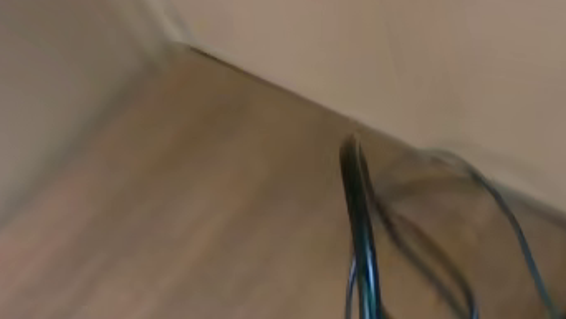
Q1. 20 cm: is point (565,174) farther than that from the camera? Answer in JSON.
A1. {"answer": true}

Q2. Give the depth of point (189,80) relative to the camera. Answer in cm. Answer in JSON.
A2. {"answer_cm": 58.9}

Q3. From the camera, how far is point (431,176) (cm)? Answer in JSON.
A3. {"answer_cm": 43.9}

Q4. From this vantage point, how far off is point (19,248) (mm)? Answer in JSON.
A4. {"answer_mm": 531}

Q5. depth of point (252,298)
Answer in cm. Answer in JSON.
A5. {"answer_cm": 43.0}

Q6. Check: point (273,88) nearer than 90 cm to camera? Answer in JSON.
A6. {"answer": true}

